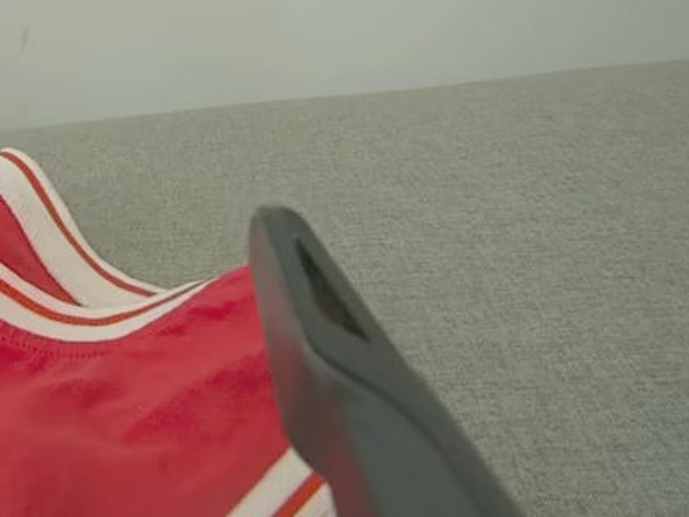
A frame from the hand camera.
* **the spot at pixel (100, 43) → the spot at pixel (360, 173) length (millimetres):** 321
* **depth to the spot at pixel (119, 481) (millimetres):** 181
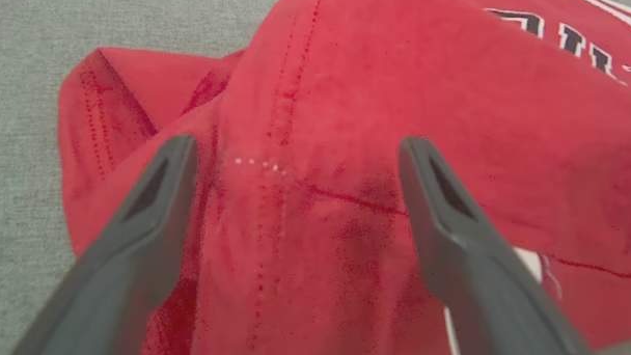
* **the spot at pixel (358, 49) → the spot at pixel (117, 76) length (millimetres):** 84
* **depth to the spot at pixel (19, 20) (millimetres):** 195
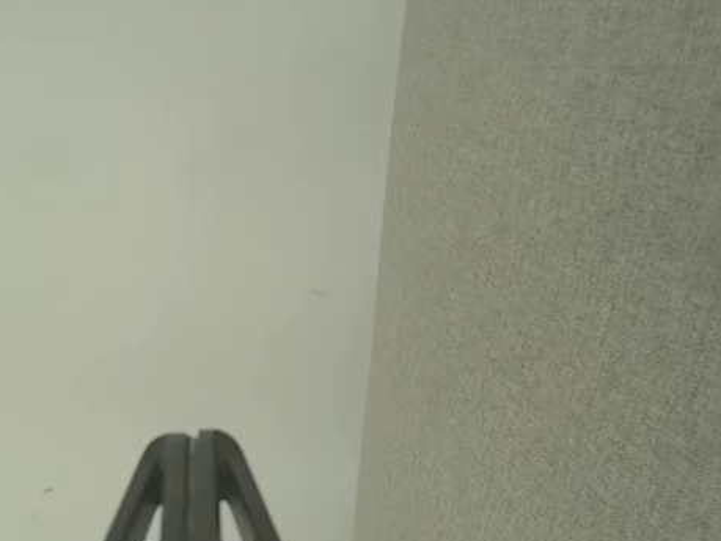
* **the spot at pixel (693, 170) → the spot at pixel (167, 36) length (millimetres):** 456
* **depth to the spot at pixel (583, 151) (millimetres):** 246
